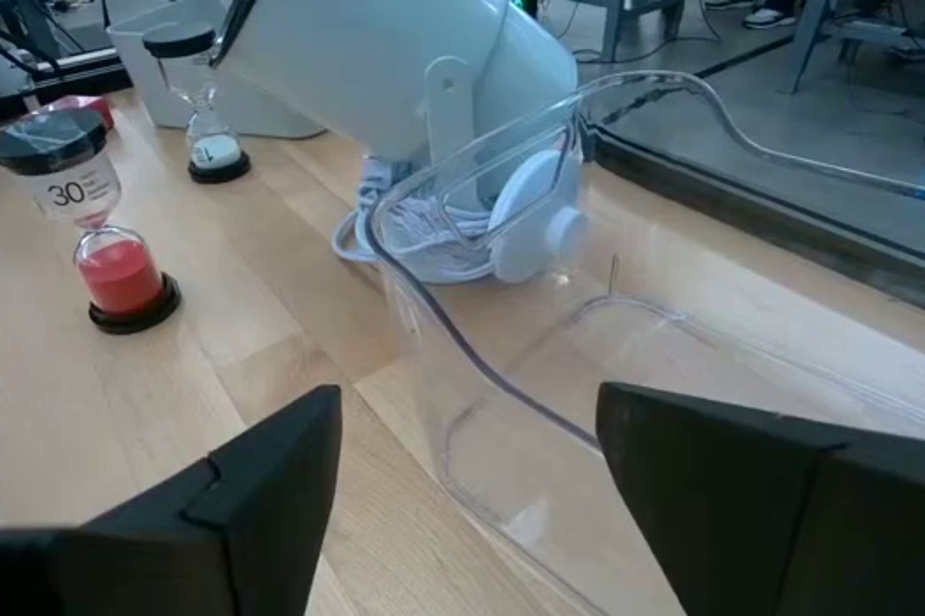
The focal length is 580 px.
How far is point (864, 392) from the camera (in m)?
0.238
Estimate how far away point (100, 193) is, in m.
0.258
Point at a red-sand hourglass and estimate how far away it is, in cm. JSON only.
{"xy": [48, 146], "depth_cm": 23.7}
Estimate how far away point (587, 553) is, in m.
0.193
